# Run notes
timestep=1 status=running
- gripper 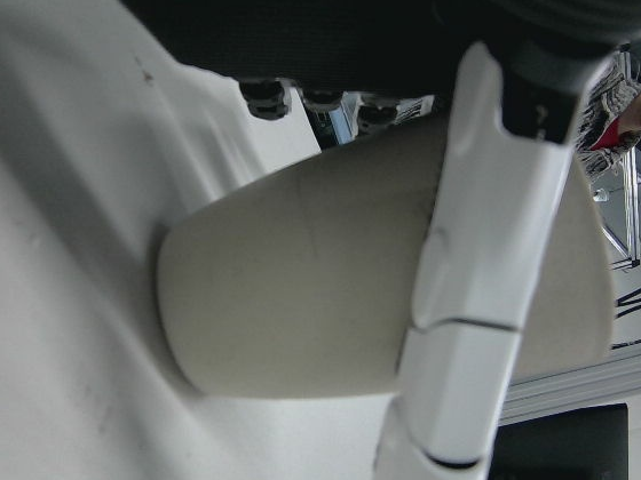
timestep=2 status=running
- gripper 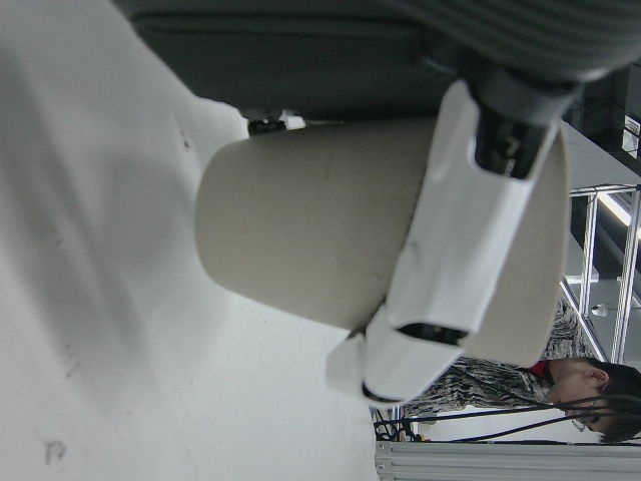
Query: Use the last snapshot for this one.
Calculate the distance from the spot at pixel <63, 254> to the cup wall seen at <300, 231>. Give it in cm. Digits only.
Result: 8.5
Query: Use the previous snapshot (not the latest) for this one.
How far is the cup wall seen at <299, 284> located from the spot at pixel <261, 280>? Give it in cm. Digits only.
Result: 1.0
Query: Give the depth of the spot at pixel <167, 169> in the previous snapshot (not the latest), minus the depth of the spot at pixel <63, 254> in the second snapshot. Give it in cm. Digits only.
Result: 2.9
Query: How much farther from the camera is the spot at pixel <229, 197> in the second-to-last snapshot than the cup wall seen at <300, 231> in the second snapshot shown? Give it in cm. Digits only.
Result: 2.2
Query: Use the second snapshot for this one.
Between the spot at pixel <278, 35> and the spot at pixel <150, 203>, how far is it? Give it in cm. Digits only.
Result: 13.8
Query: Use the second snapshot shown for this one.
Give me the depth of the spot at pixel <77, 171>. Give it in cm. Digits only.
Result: 15.7
